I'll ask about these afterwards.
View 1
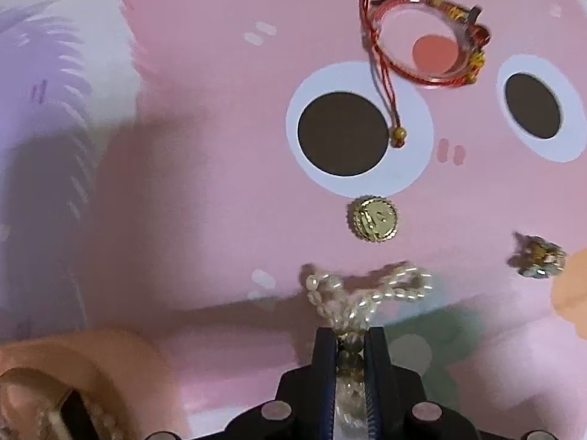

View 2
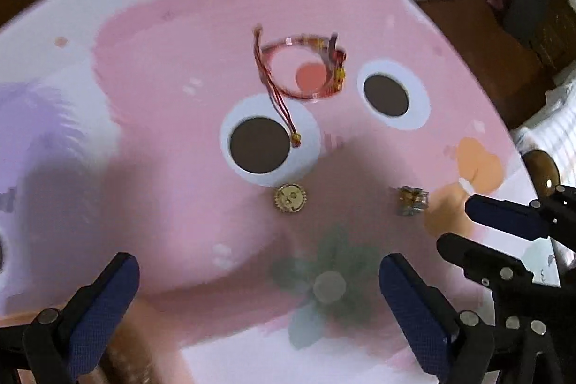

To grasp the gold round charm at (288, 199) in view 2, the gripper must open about 2.1 centimetres.
